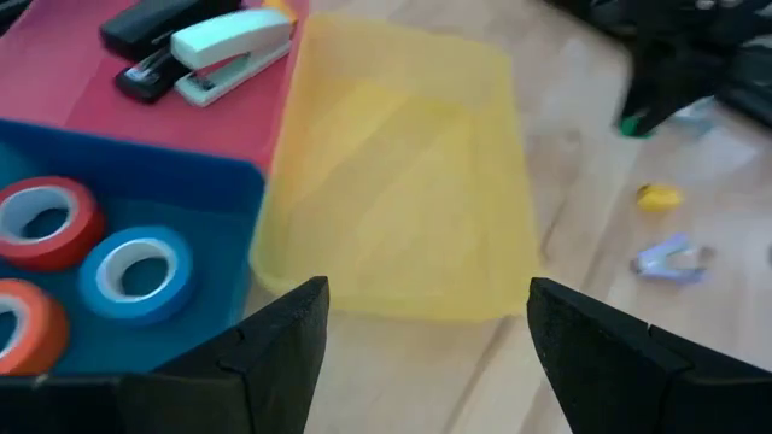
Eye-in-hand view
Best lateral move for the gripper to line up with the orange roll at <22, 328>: left.
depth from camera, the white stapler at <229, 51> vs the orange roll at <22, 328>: farther
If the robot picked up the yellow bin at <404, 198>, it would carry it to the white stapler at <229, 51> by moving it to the left in the frame.
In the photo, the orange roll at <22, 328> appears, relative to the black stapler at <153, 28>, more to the left.
